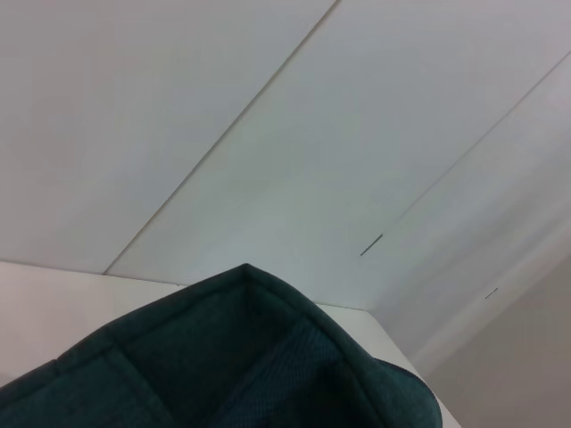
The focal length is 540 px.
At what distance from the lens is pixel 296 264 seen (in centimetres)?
66.6

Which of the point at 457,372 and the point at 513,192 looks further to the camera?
the point at 457,372

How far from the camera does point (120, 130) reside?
15.04 inches

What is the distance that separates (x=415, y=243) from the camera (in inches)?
31.99

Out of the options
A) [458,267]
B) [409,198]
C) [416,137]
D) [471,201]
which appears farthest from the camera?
[458,267]

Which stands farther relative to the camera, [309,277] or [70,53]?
[309,277]

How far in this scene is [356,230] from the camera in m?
0.679

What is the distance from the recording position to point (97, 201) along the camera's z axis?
42.0 centimetres

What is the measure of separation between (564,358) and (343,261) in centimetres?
103.7

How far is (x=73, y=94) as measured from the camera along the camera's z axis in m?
0.344

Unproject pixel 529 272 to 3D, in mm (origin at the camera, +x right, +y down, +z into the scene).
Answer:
(606, 136, 1334)

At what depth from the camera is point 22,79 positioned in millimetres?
321

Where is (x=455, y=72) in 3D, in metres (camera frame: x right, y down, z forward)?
(0.173, -0.142, 0.539)

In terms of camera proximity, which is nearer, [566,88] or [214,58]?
[214,58]

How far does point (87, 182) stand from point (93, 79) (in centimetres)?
8.7

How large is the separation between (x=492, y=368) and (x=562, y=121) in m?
0.979

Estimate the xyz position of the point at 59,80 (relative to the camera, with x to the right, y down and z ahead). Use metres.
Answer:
(-0.133, -0.082, 0.332)

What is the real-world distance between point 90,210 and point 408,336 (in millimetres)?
901

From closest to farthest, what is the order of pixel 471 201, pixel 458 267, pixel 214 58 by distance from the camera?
pixel 214 58 → pixel 471 201 → pixel 458 267

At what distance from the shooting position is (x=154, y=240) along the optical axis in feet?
1.613

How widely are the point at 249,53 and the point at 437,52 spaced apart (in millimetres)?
203

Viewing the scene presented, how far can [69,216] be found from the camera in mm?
417

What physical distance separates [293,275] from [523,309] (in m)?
1.075
